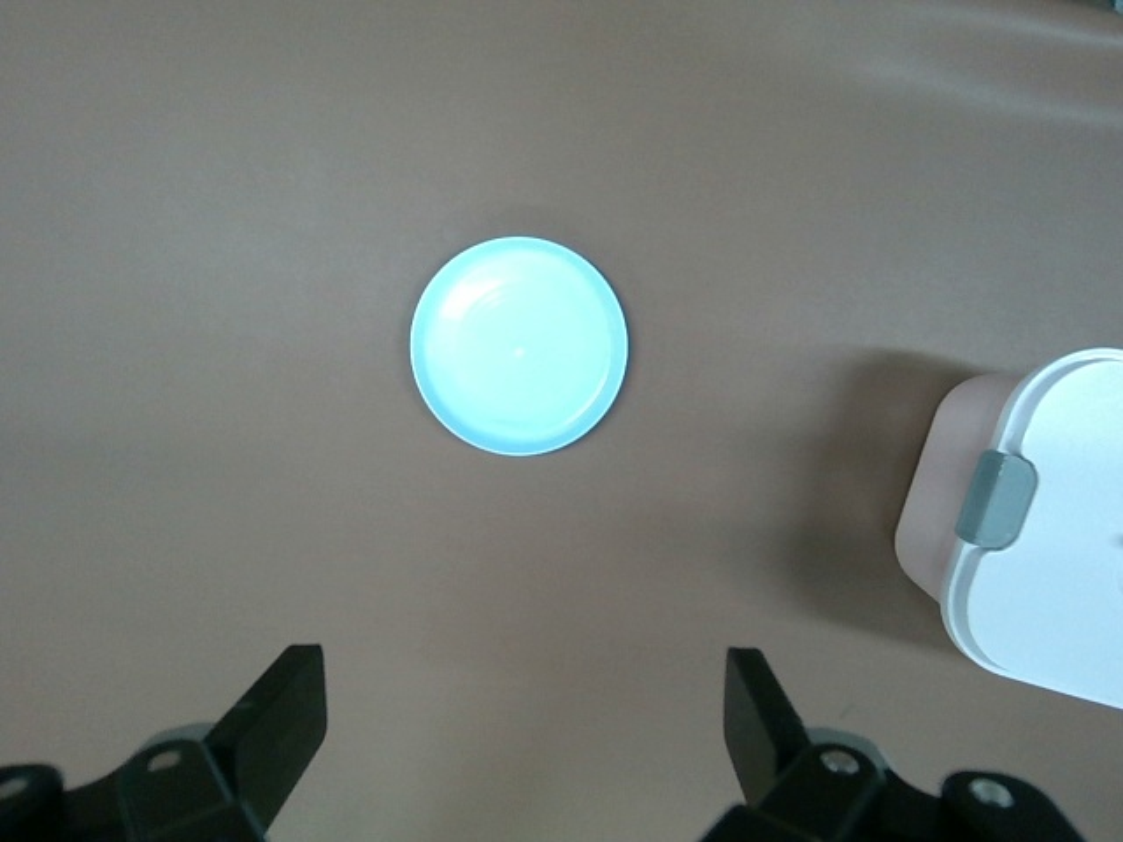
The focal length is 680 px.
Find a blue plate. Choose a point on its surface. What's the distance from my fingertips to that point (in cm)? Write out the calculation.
Where the fingertips would meet: pixel (524, 685), depth ≈ 16.4 cm
Blue plate: pixel (520, 332), depth ≈ 58.7 cm
Forward = object depth - fingertip depth = 58.7 - 16.4 = 42.3 cm
Right of the fingertips ≈ -3.0 cm
Down from the fingertips ≈ -14.5 cm
Total distance = √(forward² + right² + down²) = √(42.3² + (-3.0)² + (-14.5)²) = 44.8 cm
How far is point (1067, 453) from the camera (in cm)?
45.3
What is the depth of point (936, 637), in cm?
63.3
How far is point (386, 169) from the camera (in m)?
0.58
